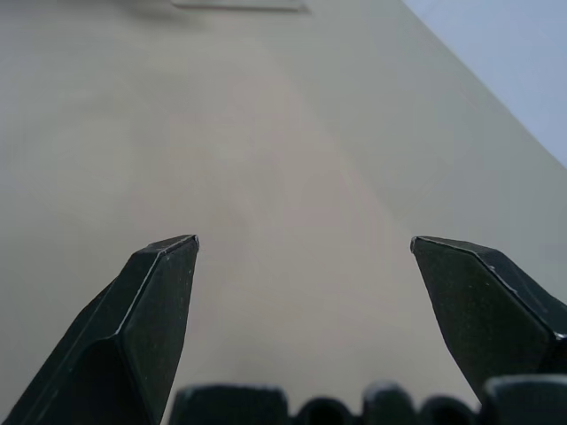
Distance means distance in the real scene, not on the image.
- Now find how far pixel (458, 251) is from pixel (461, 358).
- Measured in 3D, the distance from pixel (461, 358) to pixel (458, 251) is 2.4 centimeters.
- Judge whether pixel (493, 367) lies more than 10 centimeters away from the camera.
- nope
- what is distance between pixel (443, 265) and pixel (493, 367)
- The estimated distance from pixel (493, 367) to pixel (443, 265) is 2.5 centimeters.
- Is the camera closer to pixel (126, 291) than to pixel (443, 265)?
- yep
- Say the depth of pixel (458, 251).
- The camera sees pixel (458, 251) at a depth of 7.9 centimeters.
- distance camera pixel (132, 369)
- The estimated depth of pixel (132, 369) from the camera is 6.1 centimeters.
